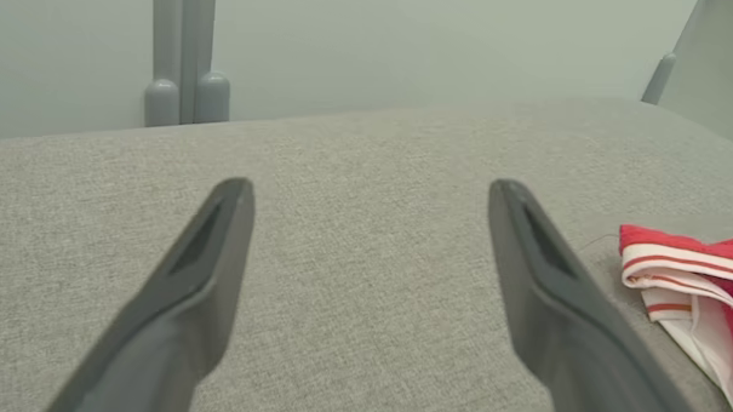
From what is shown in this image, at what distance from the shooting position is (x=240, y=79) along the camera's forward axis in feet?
2.35

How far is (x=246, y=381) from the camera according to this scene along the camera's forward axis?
0.22 metres

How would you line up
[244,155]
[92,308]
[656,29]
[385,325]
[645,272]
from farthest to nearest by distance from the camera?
1. [656,29]
2. [244,155]
3. [645,272]
4. [385,325]
5. [92,308]

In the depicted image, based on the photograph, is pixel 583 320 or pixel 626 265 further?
pixel 626 265

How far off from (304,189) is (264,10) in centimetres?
41.7

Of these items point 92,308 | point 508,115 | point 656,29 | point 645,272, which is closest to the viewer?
point 92,308

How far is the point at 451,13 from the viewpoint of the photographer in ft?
2.68

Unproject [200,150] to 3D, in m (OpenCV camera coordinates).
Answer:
(-0.100, -0.034, 0.355)

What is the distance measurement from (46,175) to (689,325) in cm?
33.6

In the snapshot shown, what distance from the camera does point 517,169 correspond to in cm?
40.9

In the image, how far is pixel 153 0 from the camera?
0.60 metres

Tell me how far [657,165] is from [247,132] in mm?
317

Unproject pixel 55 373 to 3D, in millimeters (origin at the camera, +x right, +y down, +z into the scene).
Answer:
(-110, 59, 209)

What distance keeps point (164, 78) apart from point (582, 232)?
49.5cm

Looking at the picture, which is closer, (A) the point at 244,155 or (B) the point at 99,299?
(B) the point at 99,299

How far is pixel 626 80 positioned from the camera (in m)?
1.12

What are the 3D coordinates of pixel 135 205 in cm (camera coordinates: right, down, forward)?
(-11.5, 0.0, 29.3)

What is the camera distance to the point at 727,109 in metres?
1.77

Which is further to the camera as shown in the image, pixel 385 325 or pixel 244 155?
pixel 244 155

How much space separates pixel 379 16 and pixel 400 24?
0.130ft

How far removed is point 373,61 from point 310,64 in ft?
0.31

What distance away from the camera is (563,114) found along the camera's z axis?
1.704 feet

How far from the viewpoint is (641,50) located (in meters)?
1.09
